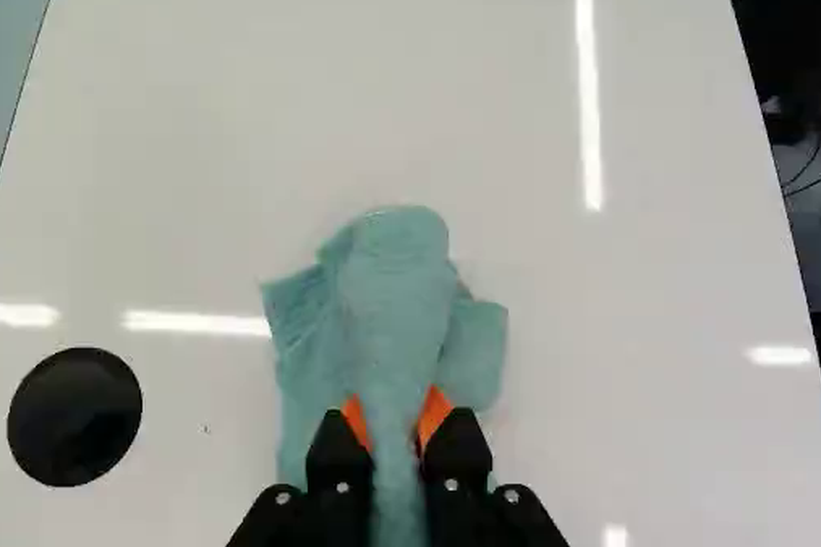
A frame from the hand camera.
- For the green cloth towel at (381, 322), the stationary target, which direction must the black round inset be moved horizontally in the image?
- Right
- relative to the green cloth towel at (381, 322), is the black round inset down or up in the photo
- Down
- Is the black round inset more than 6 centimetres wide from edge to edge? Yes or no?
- Yes
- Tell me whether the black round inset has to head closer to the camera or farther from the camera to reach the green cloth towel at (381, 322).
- Closer
